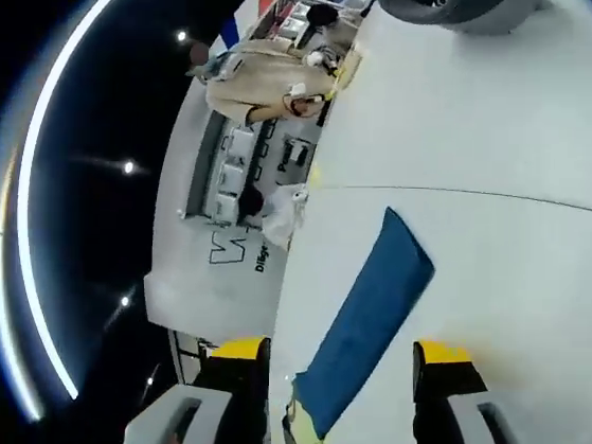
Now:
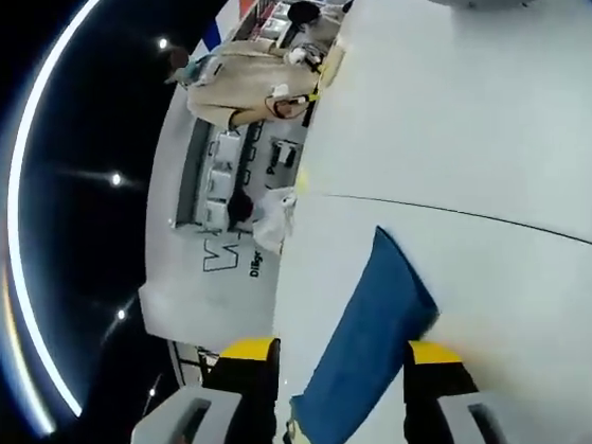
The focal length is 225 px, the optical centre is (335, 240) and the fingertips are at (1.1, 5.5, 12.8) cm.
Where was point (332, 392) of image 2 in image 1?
[335, 360]
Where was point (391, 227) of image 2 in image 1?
[400, 207]
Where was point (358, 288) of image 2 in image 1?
[367, 264]
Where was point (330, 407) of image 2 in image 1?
[334, 376]
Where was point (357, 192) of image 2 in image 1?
[370, 182]
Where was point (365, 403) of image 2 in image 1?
[365, 368]
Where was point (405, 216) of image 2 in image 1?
[411, 198]
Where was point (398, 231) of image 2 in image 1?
[407, 211]
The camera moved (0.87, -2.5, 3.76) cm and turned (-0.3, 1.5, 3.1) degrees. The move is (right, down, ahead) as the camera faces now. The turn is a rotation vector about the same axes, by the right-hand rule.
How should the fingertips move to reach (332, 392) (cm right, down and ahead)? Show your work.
In image 1: (335, 360)
Lens distortion: too large to triangulate
Depth by eye: about 21.6 cm
Right of the camera: about -0.4 cm
Down from the camera: about 17.6 cm
From the fingertips = (right, down, depth) - fingertips = (-0.4, 17.6, 21.6) - (1.1, 5.5, 12.8) = (-1.5, 12.1, 8.8) cm
Between the fingers? no
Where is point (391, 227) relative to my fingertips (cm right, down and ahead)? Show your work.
In image 1: (400, 207)
Lens distortion: small
Without the rotation = (400, 207) rotated by (0.3, -1.5, -3.1) degrees = (392, 203)
Shift in y = 203 - 227 = -24 px
Pixels from centre = 203 - 240 = -37 px
Depth = (focal length * move down - pixels from centre * move ahead) / shift = (225 * (-2.5) - (-37) * 3.76) / (-24) = (-562.5 - (-139.12)) / (-24) = -423.38 / (-24) = 17.6 cm
Right of the camera = (x - centre x) * depth / focal length = (391 - 335) * 17.6 / 225 = 4.4 cm
Down from the camera = (y - centre y) * depth / focal length = (227 - 240) * 17.6 / 225 = -1.0 cm
From the fingertips = (right, down, depth) - fingertips = (4.4, -1.0, 17.6) - (1.1, 5.5, 12.8) = (3.3, -6.5, 4.8) cm
Between the fingers? no
